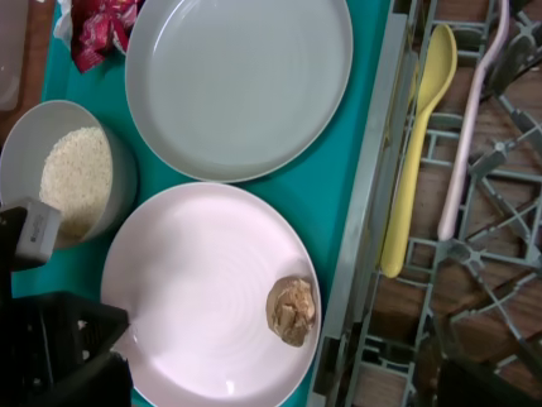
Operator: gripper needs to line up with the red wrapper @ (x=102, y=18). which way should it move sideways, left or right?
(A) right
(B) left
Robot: (B)
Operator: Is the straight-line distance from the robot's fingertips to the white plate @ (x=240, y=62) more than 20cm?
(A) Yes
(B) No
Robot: (A)
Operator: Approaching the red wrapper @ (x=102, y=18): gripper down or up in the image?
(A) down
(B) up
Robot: (B)
